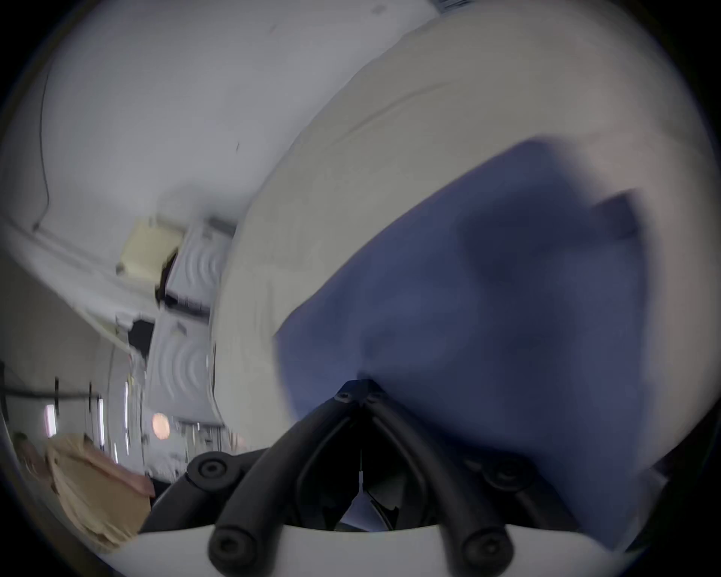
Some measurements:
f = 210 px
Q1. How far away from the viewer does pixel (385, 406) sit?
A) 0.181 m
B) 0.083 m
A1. B

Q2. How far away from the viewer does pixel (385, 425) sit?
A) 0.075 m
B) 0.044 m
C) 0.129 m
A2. A

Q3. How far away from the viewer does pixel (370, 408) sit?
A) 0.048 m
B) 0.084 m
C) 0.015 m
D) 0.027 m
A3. B

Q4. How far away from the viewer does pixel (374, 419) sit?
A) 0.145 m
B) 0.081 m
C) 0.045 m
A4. B

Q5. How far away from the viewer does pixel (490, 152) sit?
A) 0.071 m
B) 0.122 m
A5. B

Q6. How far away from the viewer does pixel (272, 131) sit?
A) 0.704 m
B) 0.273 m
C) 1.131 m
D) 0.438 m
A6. A

